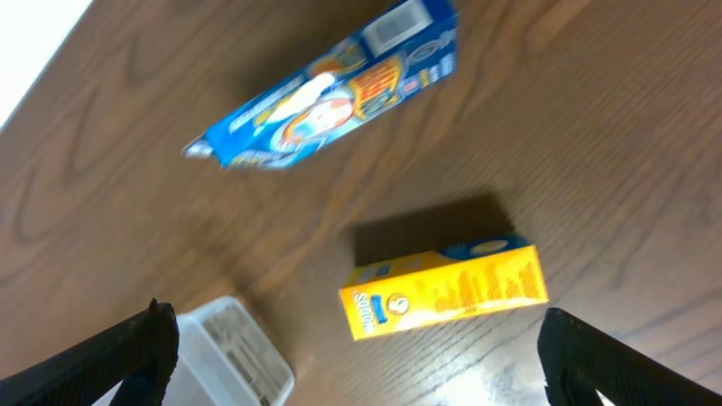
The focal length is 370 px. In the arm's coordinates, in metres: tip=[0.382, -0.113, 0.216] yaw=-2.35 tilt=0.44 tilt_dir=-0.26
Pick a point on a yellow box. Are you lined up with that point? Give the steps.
Yellow box: at (475, 277)
Where the gripper would land: (418, 229)
Gap right in the image ≈ 0.042 m
Gap up in the image ≈ -0.024 m
Image right, in the arm's axes = (cos(yaw), sin(yaw)) = (cos(-2.35), sin(-2.35)) = (-0.703, -0.711)
Image up, in the arm's axes = (-sin(yaw), cos(yaw)) = (0.711, -0.703)
Move = gap right · image right + gap up · image up = 0.042 · (-0.703, -0.711) + (-0.024) · (0.711, -0.703) = (-0.047, -0.013) m
Goal = tip + move = (0.382, -0.113) + (-0.047, -0.013) = (0.335, -0.126) m
Distance to move = √((-0.047)² + (-0.013)²) = 0.049 m
Lined up (within 0.02 m)? 0.049 ≥ 0.02, so no
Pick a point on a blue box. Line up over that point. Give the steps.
Blue box: at (397, 56)
Where the gripper would land: (418, 229)
Gap right in the image ≈ -0.008 m
Gap up in the image ≈ 0.115 m
Image right, in the arm's axes = (cos(yaw), sin(yaw)) = (cos(-2.35), sin(-2.35)) = (-0.703, -0.711)
Image up, in the arm's axes = (-sin(yaw), cos(yaw)) = (0.711, -0.703)
Move = gap right · image right + gap up · image up = -0.008 · (-0.703, -0.711) + 0.115 · (0.711, -0.703) = (0.087, -0.075) m
Goal = tip + move = (0.382, -0.113) + (0.087, -0.075) = (0.469, -0.188) m
Distance to move = √(0.087² + (-0.075)²) = 0.115 m
Lined up already (within 0.02 m)? 0.115 ≥ 0.02, so no
